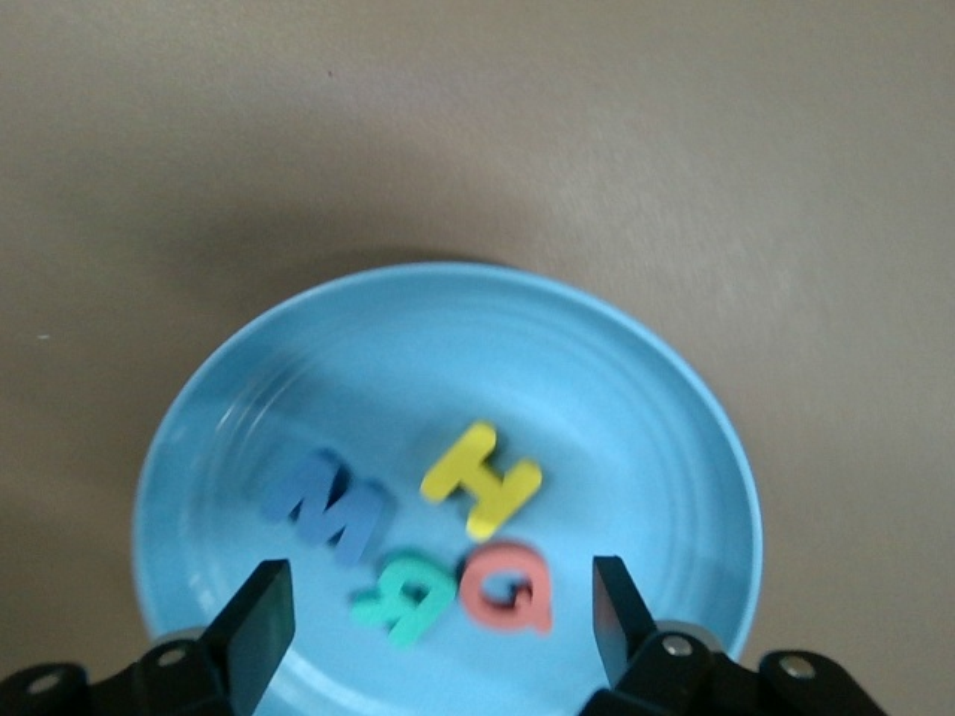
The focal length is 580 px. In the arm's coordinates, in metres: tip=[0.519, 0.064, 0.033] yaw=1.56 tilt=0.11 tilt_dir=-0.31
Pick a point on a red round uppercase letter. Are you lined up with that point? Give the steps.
Red round uppercase letter: at (528, 610)
Where the gripper would land: (451, 513)
Gap right in the picture: about 0.026 m
Gap up in the picture: about -0.035 m
Picture right, in the arm's axes = (cos(yaw), sin(yaw)) = (cos(1.56), sin(1.56)) = (0.011, 1.000)
Picture up, in the arm's axes = (-sin(yaw), cos(yaw)) = (-1.000, 0.011)
Move = gap right * picture right + gap up * picture up = 0.026 * (0.011, 1.000) + (-0.035) * (-1.000, 0.011) = (0.035, 0.026) m
Goal = tip + move = (0.519, 0.064) + (0.035, 0.026) = (0.554, 0.090) m
Length of the move = sqrt(0.035^2 + 0.026^2) = 0.044 m
Lined up (within 0.02 m)? 0.044 >= 0.02, so no
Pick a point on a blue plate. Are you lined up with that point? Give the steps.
Blue plate: at (376, 366)
Where the gripper would land: (451, 513)
Gap right in the picture: about -0.023 m
Gap up in the picture: about 0.052 m
Picture right, in the arm's axes = (cos(yaw), sin(yaw)) = (cos(1.56), sin(1.56)) = (0.011, 1.000)
Picture up, in the arm's axes = (-sin(yaw), cos(yaw)) = (-1.000, 0.011)
Move = gap right * picture right + gap up * picture up = -0.023 * (0.011, 1.000) + 0.052 * (-1.000, 0.011) = (-0.052, -0.022) m
Goal = tip + move = (0.519, 0.064) + (-0.052, -0.022) = (0.467, 0.042) m
Length of the move = sqrt((-0.052)^2 + (-0.022)^2) = 0.056 m
Lined up (within 0.02 m)? 0.056 >= 0.02, so no
